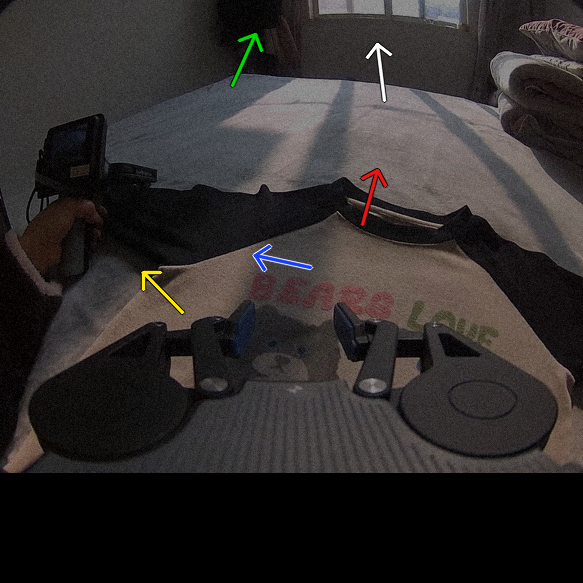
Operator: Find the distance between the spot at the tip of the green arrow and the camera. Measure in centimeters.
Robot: 171.7 centimeters
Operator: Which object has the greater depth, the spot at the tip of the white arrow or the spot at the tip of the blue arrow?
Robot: the spot at the tip of the white arrow
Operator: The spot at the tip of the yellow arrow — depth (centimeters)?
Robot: 24.1 centimeters
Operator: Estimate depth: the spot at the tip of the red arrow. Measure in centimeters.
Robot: 37.3 centimeters
